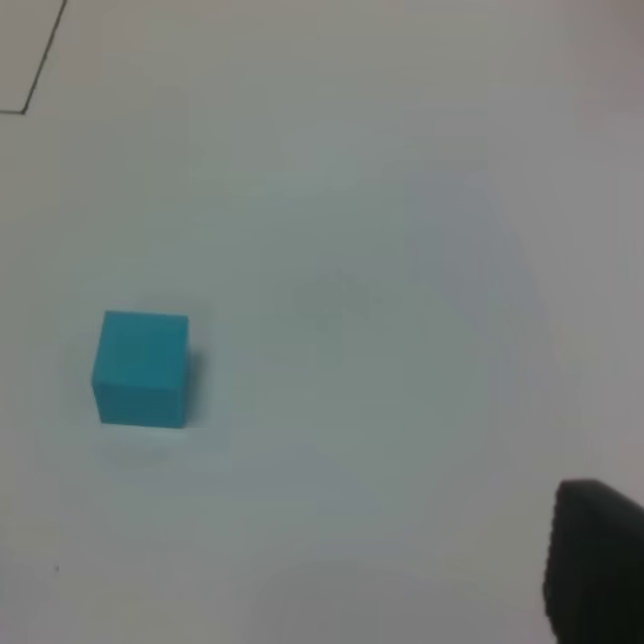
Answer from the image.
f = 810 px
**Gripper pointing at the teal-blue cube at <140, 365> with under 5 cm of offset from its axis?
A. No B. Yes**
A. No

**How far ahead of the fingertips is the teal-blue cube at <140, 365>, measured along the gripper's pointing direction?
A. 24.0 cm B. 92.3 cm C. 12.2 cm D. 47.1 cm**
A. 24.0 cm

